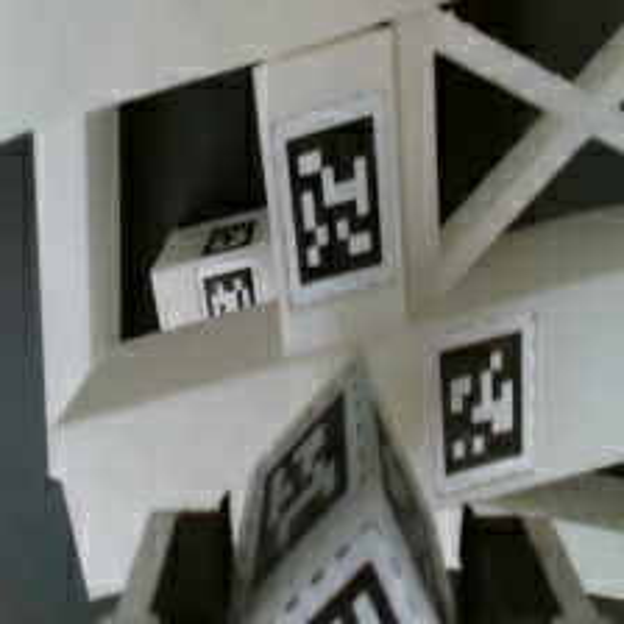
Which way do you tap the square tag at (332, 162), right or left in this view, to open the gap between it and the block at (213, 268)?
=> Right
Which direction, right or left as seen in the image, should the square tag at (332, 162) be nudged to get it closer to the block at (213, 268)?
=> Left
